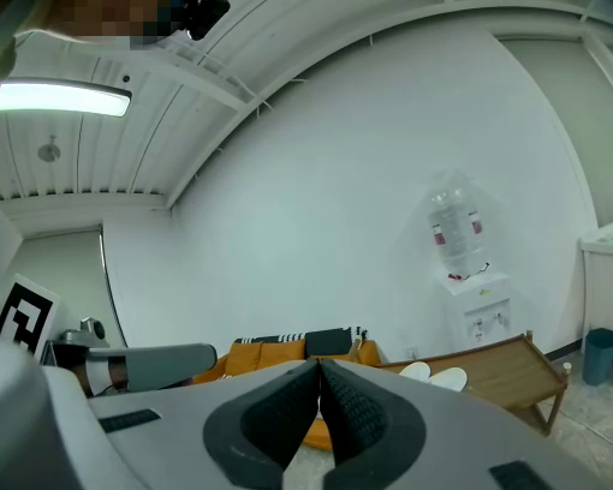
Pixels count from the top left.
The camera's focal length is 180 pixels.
Please tell me the depth of the slippers near column 439, row 378 as seen from the camera. In feet, please. Use a full sentence.
=> Looking through the camera, the slippers near column 439, row 378 are about 1.3 ft away.
Tell me the distance between the camera and the point at column 215, row 278. In feet, please. Use a full sentence.
=> The camera is separated from the point at column 215, row 278 by 6.9 ft.
Taking 20 ft as the threshold, is the point at column 220, row 298 beyond it from the camera? Answer yes or no.
=> no
The point at column 299, row 211 or the point at column 386, row 252, farther from camera? Use a full sentence.
=> As for the point at column 299, row 211 and the point at column 386, row 252, the farther away is the point at column 299, row 211.
What distance separates the point at column 271, row 125 from the camera in feet? Use a full sentence.
=> From where the picture was taken, the point at column 271, row 125 is about 5.2 ft away.
camera to the point at column 403, row 279 longer than camera to the point at column 272, row 125? Answer yes or no.
=> no
Please estimate how far the point at column 271, row 125 lies from the slippers near column 439, row 378. In feet, please. Use a full sentence.
=> The distance separating the point at column 271, row 125 and the slippers near column 439, row 378 is roughly 6.9 ft.
